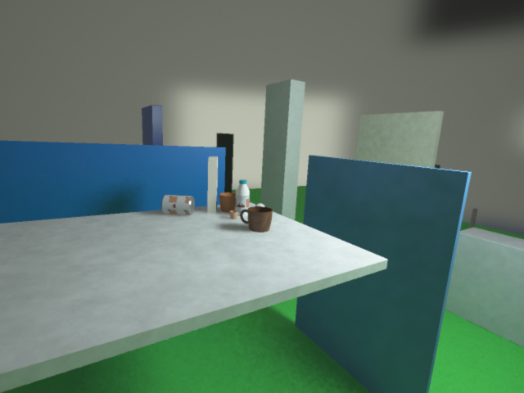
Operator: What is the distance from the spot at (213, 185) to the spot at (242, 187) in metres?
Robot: 0.122
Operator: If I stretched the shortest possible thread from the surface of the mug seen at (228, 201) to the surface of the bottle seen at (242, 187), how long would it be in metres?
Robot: 0.015
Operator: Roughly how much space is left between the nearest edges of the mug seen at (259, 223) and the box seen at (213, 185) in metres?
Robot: 0.193
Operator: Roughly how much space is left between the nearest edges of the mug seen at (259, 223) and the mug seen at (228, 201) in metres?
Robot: 0.179
